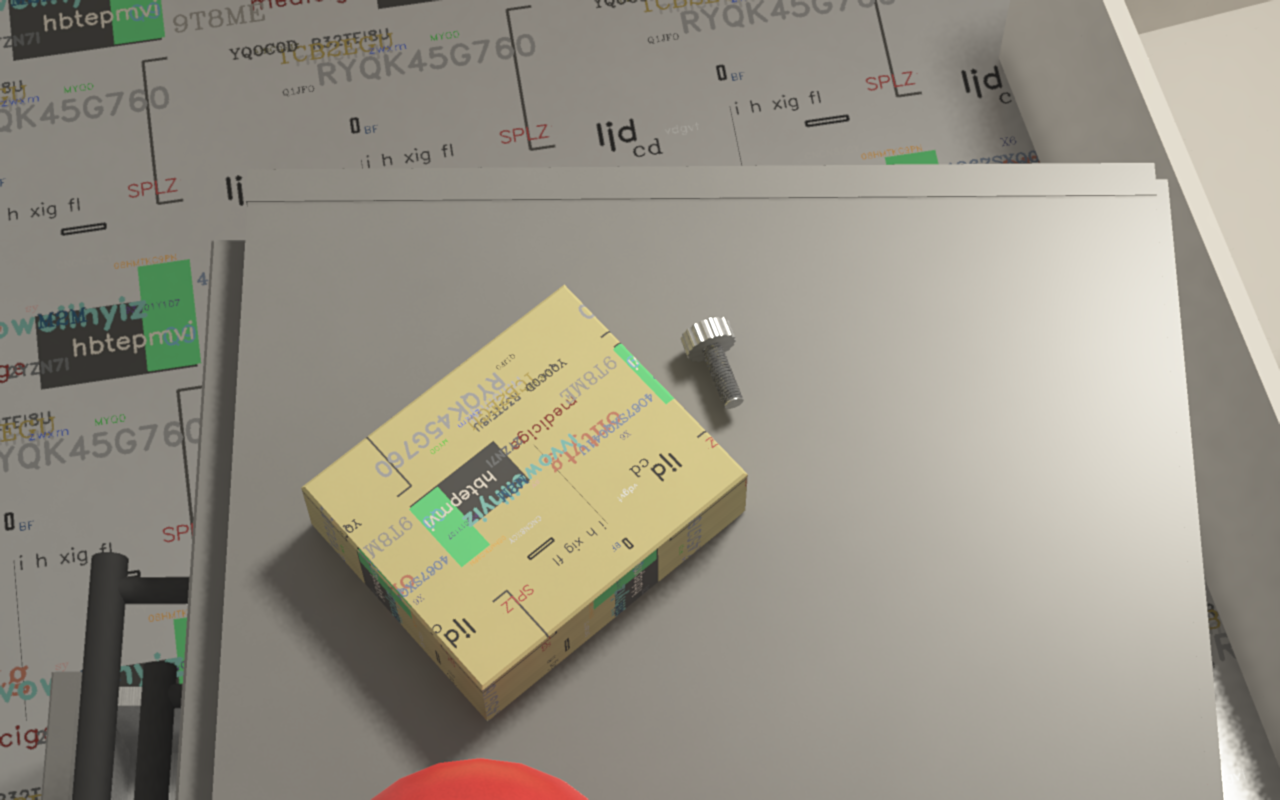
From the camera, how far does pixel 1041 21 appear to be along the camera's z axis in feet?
4.324

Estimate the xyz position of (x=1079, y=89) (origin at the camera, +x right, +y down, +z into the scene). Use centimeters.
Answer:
(19.4, -13.7, 128.7)

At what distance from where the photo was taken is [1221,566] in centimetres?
126.3

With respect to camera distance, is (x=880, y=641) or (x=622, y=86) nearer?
(x=880, y=641)

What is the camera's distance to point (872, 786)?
2.494ft

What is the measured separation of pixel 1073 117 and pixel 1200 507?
18.5 cm

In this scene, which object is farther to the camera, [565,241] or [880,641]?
[565,241]

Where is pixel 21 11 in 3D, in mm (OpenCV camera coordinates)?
(-302, -190, 1421)

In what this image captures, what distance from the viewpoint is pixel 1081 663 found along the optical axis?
30.47 inches

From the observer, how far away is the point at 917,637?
77.7 cm

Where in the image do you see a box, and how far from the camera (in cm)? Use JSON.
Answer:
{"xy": [526, 500], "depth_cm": 76.6}

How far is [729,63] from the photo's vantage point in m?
1.406

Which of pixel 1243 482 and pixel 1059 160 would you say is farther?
pixel 1059 160

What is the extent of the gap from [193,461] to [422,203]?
0.513 meters

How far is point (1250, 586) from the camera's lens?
1.230 meters

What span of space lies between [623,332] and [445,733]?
0.415 ft

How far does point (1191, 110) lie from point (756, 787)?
28.05 inches

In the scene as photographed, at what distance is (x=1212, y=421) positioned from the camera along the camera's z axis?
1.222 metres
